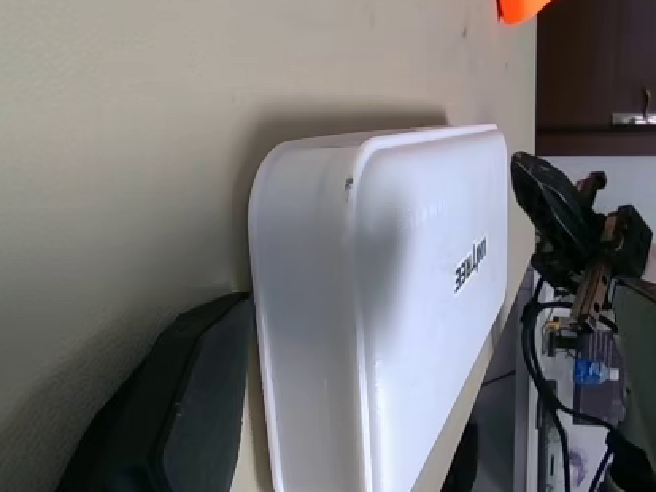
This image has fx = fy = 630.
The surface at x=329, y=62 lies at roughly 0.170 metres from the camera.
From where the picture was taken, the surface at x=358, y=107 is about 0.193 metres away.
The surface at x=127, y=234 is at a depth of 0.106 metres.
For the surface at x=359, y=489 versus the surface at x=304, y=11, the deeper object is the surface at x=304, y=11.
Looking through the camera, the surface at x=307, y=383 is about 0.132 metres away.
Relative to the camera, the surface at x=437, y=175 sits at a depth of 0.168 metres.
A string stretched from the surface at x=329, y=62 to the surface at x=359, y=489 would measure 0.108 metres.
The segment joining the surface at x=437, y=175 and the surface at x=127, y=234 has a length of 0.089 metres.
